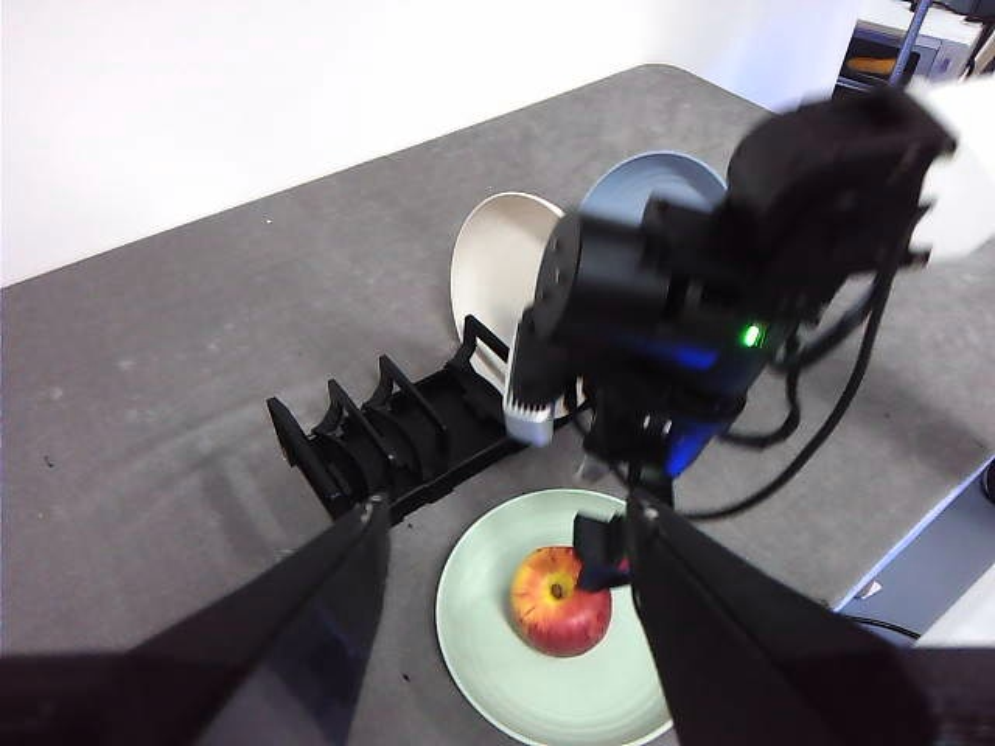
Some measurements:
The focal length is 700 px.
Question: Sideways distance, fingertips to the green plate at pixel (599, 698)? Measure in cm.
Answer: Maybe 6.1 centimeters right.

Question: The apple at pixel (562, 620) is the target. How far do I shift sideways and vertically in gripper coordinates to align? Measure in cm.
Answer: Go 3.4 centimeters right and 24.8 centimeters down.

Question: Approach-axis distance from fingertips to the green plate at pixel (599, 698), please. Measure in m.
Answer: 0.273 meters in the pointing direction.

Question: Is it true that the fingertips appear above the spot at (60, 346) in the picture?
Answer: No.

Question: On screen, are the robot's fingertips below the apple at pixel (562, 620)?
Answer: No.

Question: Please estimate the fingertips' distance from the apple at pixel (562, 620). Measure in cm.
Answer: It's 37.4 centimeters.

